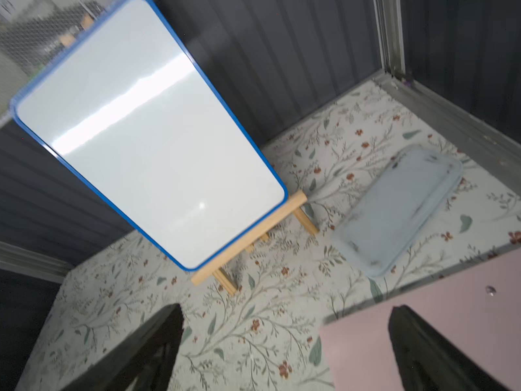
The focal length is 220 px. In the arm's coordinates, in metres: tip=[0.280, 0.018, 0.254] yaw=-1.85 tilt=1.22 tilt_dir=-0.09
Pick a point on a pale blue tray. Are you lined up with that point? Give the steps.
Pale blue tray: at (401, 209)
Spot straight below the gripper: (378, 365)
Gap right in the picture ≈ 0.077 m
Gap up in the picture ≈ 0.161 m
Picture right, in the arm's axes = (cos(yaw), sin(yaw)) = (cos(-1.85), sin(-1.85)) = (-0.276, -0.961)
Picture up, in the arm's axes = (-sin(yaw), cos(yaw)) = (0.961, -0.276)
Move = gap right · picture right + gap up · picture up = 0.077 · (-0.276, -0.961) + 0.161 · (0.961, -0.276) = (0.133, -0.118) m
Goal = tip + move = (0.280, 0.018) + (0.133, -0.118) = (0.413, -0.100) m
Length of the move = √(0.133² + (-0.118)²) = 0.178 m
Lined up (within 0.02 m)? 0.178 ≥ 0.02, so no
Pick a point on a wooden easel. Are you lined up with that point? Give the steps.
Wooden easel: at (251, 237)
Spot straight below the gripper: (378, 365)
Gap right in the picture ≈ -0.139 m
Gap up in the picture ≈ 0.146 m
Picture right, in the arm's axes = (cos(yaw), sin(yaw)) = (cos(-1.85), sin(-1.85)) = (-0.276, -0.961)
Picture up, in the arm's axes = (-sin(yaw), cos(yaw)) = (0.961, -0.276)
Move = gap right · picture right + gap up · picture up = -0.139 · (-0.276, -0.961) + 0.146 · (0.961, -0.276) = (0.179, 0.093) m
Goal = tip + move = (0.280, 0.018) + (0.179, 0.093) = (0.459, 0.111) m
Length of the move = √(0.179² + 0.093²) = 0.202 m
Lined up (within 0.02 m)? 0.202 ≥ 0.02, so no
